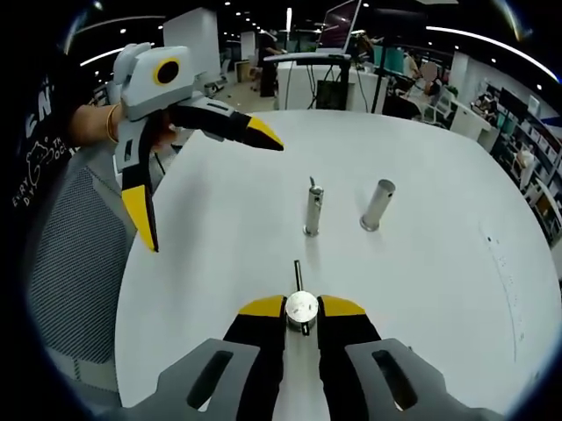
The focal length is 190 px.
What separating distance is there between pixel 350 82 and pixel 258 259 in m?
1.94

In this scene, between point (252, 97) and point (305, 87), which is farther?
point (252, 97)

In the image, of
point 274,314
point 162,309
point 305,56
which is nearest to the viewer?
point 274,314

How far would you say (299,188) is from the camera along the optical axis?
258 millimetres

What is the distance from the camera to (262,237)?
8.13 inches

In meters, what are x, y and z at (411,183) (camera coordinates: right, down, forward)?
(0.203, -0.053, 0.269)

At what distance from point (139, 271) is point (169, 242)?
0.06m

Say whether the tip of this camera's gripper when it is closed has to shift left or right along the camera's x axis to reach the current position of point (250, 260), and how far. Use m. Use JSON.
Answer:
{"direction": "left", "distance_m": 0.048}

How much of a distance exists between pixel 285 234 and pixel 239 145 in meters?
0.23

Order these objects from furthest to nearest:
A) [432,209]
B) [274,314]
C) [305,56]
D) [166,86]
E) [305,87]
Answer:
[305,87] > [305,56] > [432,209] > [166,86] > [274,314]

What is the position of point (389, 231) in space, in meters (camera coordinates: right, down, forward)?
(0.121, 0.021, 0.210)

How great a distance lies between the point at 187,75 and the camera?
4.66 inches

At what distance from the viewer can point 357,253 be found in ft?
0.63

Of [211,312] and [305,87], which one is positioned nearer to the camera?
[211,312]

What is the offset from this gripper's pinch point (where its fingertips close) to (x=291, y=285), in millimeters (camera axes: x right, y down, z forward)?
(-6, 7, 46)

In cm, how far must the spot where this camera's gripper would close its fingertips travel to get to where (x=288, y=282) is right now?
4.8

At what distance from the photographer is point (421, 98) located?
5.000 feet

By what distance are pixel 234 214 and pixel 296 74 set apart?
5.870ft

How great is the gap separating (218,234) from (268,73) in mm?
3556

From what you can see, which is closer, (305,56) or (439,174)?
(439,174)

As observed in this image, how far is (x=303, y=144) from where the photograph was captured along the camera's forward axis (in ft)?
1.11

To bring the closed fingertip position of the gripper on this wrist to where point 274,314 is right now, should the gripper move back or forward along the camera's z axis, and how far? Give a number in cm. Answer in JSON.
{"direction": "back", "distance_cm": 4.3}

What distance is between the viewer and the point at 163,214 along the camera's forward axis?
22.7cm

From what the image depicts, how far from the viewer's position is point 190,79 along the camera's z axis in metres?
0.13

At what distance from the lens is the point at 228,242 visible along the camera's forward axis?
0.20 meters

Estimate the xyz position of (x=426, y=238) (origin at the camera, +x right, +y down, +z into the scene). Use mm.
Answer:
(178, 32, 200)

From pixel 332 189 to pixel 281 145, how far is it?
0.10m
